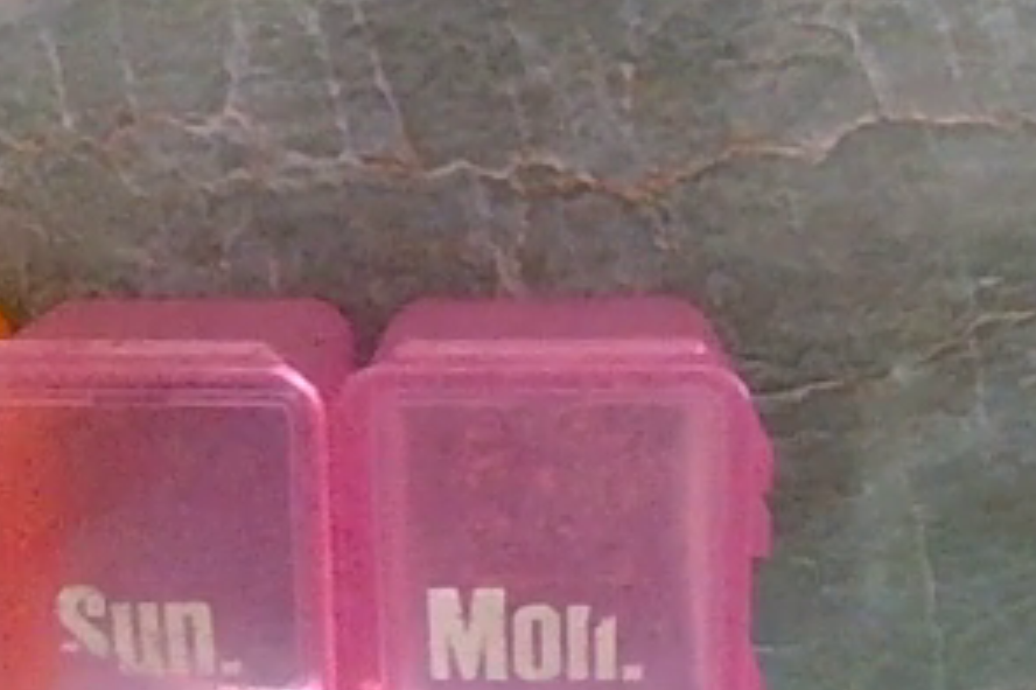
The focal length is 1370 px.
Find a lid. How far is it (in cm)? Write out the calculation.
Pixel: (558, 460)
Edges: (348, 591), (750, 591)
Apparent size = 750 - 348 = 402 px
Actual size ~ 2.8 cm
Distance from the camera = focal length * actual size / apparent size = 1370 * 2.8 / 402 = 9.5 cm
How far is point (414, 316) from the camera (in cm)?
10.6
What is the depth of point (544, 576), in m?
0.093
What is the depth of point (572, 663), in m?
0.094
